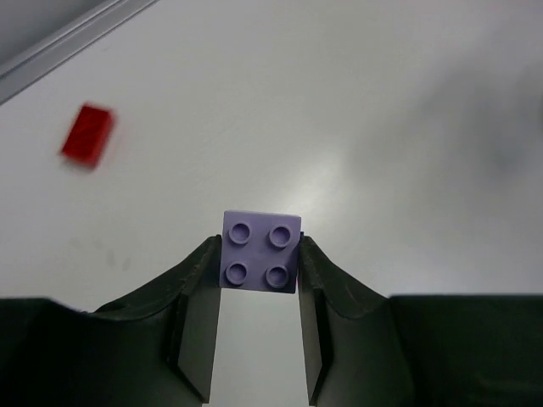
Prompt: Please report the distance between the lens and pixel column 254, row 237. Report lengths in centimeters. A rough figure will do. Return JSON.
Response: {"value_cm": 13}

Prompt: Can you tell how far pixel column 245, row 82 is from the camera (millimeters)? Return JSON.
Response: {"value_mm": 423}

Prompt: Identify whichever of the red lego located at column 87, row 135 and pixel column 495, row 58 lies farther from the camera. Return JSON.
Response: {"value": "pixel column 495, row 58"}

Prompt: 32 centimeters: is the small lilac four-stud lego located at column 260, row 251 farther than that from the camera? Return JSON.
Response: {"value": false}

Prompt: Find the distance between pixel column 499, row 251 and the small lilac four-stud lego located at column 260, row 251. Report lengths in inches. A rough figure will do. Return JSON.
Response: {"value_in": 15}

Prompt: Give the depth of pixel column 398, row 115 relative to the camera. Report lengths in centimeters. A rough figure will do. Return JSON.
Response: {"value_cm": 44}

